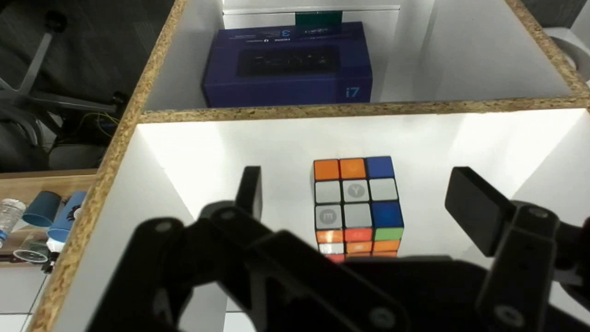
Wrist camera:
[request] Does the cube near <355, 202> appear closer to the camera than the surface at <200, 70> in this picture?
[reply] yes
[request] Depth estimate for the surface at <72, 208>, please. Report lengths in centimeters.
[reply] 100.0 cm
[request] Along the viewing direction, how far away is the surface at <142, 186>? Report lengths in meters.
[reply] 0.222 m
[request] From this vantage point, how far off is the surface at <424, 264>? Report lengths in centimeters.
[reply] 9.3 cm
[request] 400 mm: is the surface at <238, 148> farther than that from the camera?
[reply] no
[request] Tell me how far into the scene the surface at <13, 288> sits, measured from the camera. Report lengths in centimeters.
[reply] 141.7 cm
